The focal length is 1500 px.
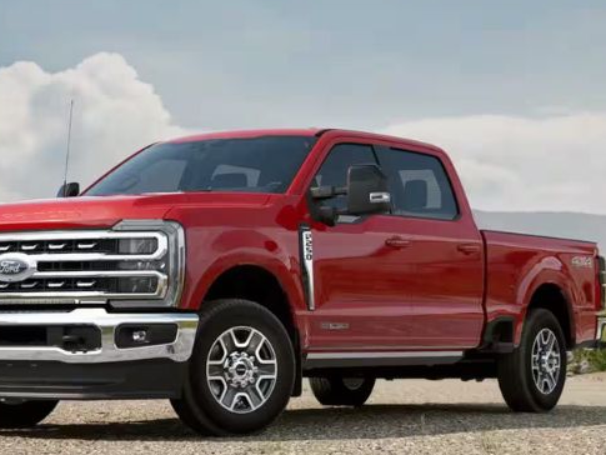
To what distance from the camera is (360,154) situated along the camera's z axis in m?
11.4

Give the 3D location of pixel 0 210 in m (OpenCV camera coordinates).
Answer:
(-2.05, -0.11, 10.12)

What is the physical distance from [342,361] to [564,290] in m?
3.46

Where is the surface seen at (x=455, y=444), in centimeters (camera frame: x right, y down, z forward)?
(99, 141, 977)

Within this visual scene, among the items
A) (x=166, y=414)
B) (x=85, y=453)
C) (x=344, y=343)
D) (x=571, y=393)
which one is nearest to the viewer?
(x=85, y=453)

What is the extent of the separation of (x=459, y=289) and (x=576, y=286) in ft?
7.50

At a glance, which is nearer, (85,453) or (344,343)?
(85,453)

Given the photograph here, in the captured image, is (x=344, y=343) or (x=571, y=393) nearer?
(x=344, y=343)

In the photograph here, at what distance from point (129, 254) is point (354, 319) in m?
1.99

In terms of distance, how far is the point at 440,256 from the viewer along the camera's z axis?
11.7 meters

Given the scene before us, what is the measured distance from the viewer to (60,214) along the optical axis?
9795 mm

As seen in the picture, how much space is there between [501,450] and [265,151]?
2.98 metres

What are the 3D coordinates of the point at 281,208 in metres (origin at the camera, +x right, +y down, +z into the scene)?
(-0.15, -0.13, 10.23)

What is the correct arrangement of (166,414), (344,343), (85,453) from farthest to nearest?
1. (166,414)
2. (344,343)
3. (85,453)

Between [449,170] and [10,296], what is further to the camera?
[449,170]

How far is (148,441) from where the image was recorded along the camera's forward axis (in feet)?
32.4

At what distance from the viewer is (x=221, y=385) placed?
32.0 ft

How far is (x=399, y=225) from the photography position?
1127 centimetres

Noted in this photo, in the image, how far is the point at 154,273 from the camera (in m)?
9.45

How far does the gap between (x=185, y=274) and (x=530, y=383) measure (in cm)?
444

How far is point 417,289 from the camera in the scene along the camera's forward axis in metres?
11.5

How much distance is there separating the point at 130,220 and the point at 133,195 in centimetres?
46

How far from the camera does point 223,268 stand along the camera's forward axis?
9.72 meters
